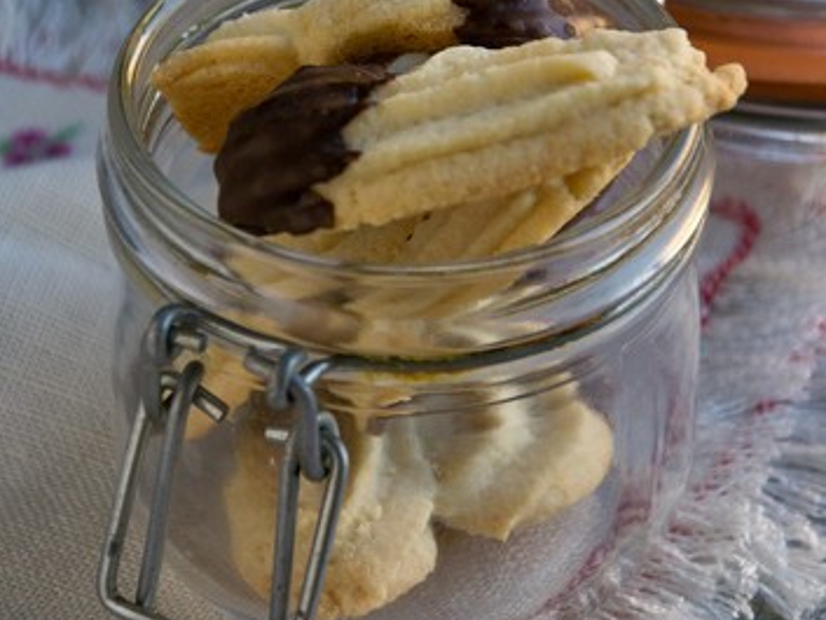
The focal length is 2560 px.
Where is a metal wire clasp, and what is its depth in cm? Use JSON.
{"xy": [300, 457], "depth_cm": 36.3}
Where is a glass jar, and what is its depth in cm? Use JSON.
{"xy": [387, 373], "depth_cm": 36.8}
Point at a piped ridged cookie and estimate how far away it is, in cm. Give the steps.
Pixel: (459, 127)
Endpoints: (216, 174), (740, 66)
Apparent size = √((740 − 216)² + (174 − 66)²) = 535 px
Physical size ≈ 7.5 cm
Depth = focal length × physical size ÷ apparent size = 2560 × 7.5 ÷ 535 = 35.9 cm
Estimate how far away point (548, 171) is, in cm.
35.9
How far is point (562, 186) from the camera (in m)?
0.368
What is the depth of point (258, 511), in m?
0.389
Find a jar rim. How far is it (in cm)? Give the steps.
Pixel: (300, 260)
Endpoints: (108, 92), (698, 129)
Apparent size = √((698 − 108)² + (129 − 92)²) = 591 px
Physical size ≈ 8.8 cm
Depth = focal length × physical size ÷ apparent size = 2560 × 8.8 ÷ 591 = 38.1 cm
